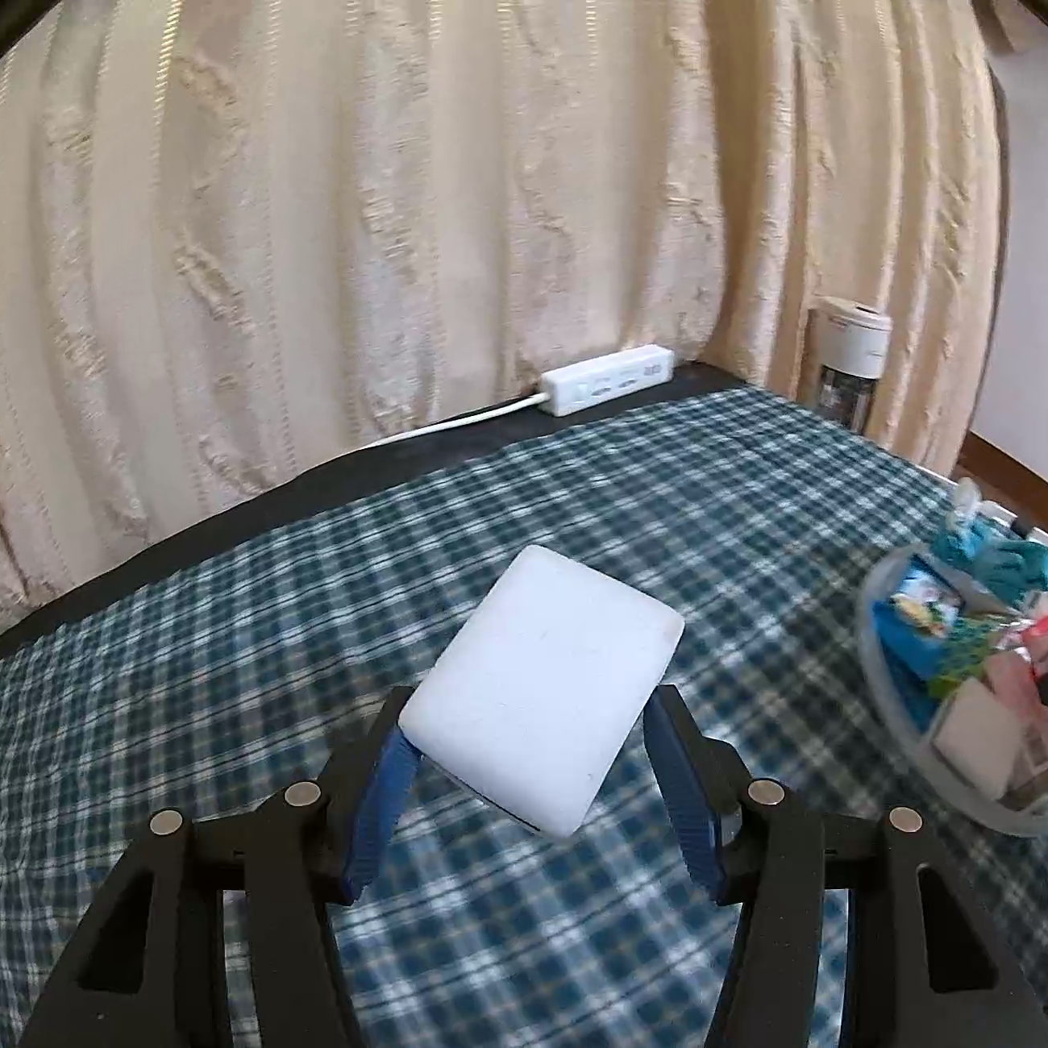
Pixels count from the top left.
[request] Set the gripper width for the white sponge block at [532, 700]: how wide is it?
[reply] 4.4 centimeters
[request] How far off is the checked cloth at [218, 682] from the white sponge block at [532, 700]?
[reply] 27.8 centimeters
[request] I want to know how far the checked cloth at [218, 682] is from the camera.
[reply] 27.5 centimeters
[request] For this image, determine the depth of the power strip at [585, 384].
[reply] 52.1 centimeters
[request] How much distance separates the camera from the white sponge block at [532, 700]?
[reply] 10.1 centimeters
